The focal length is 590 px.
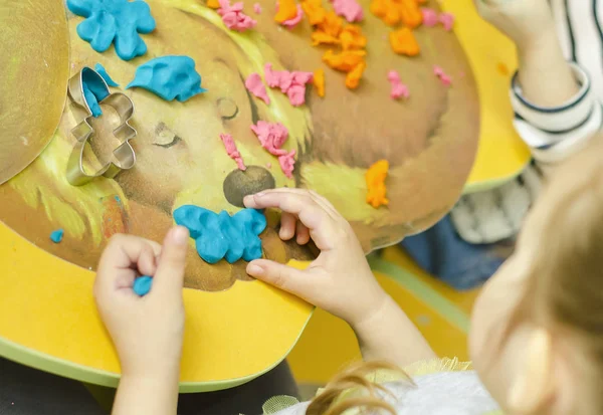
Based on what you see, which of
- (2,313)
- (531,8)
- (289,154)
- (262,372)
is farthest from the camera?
(531,8)

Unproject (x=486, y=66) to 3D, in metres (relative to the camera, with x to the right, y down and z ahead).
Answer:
(0.27, -0.20, 0.84)

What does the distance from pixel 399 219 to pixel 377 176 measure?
0.06 meters

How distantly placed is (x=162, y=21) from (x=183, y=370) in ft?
1.13

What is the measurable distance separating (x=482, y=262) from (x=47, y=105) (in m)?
0.76

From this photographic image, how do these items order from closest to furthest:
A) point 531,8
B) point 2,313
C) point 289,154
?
point 2,313 → point 289,154 → point 531,8

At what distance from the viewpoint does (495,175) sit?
2.48ft

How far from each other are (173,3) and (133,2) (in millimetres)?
53

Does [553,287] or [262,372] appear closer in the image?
[553,287]

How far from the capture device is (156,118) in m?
0.55

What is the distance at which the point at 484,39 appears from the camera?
34.0 inches

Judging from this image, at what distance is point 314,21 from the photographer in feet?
2.31

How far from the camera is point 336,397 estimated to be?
1.69ft

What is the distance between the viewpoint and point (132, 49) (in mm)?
549

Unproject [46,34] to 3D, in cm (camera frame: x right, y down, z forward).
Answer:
(-22, -15, 51)

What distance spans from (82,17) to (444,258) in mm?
721

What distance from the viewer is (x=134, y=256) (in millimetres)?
482

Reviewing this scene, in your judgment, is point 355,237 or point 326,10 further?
point 326,10

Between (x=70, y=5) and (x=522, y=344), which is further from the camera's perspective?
(x=70, y=5)

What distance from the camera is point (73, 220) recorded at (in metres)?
0.48

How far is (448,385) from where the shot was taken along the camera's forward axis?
1.78 feet

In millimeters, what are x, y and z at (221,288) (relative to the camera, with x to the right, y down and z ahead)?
(-73, 74, 536)

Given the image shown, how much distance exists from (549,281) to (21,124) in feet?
1.34
